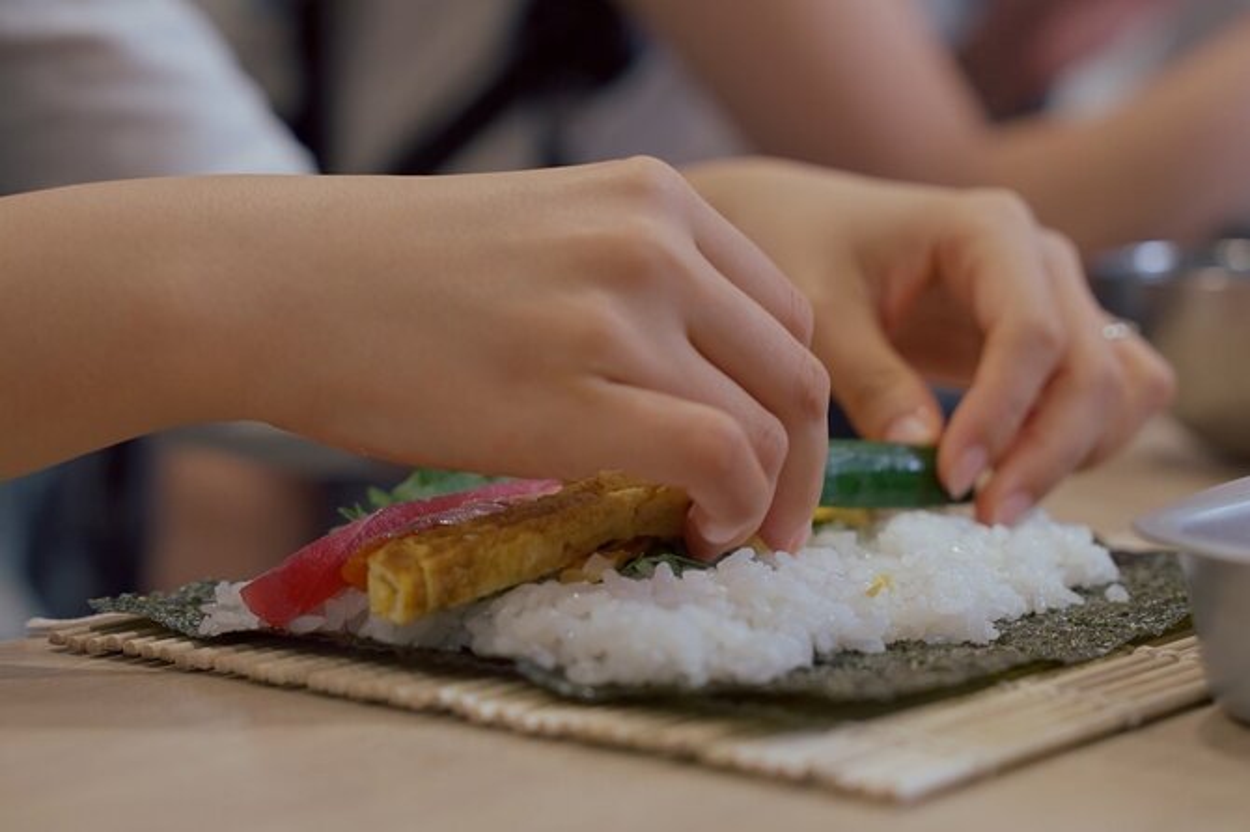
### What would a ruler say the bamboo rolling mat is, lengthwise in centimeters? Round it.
26 centimeters

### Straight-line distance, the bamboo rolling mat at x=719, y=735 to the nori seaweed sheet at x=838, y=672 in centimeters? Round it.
4 centimeters

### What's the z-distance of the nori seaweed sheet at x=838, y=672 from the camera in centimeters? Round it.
60 centimeters

